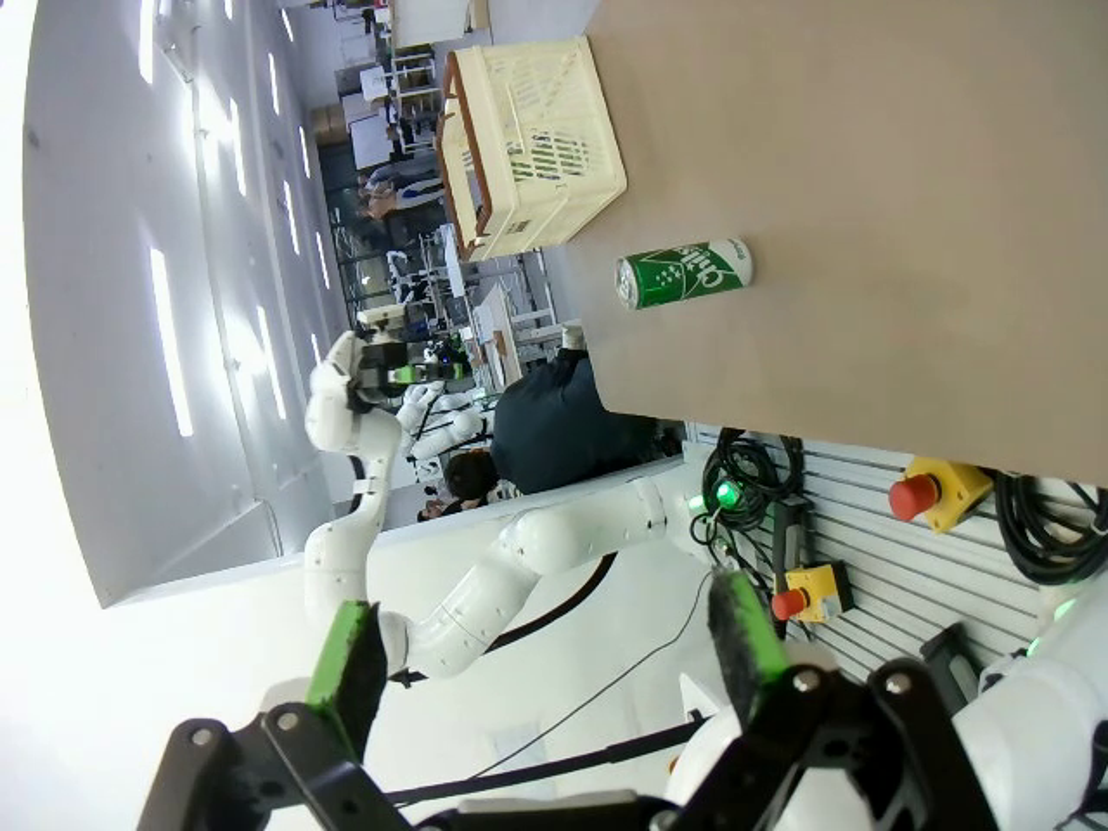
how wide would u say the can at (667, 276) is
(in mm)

53

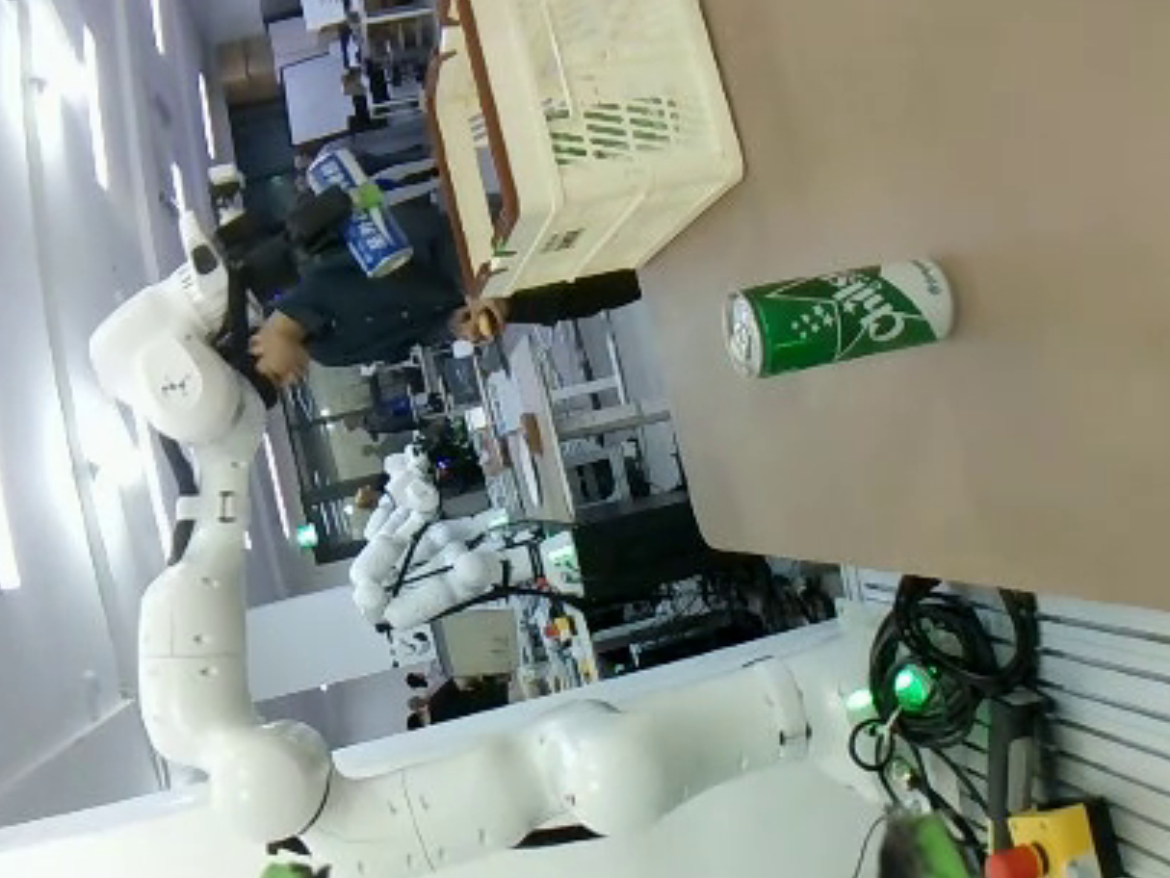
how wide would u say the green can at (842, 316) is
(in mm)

51

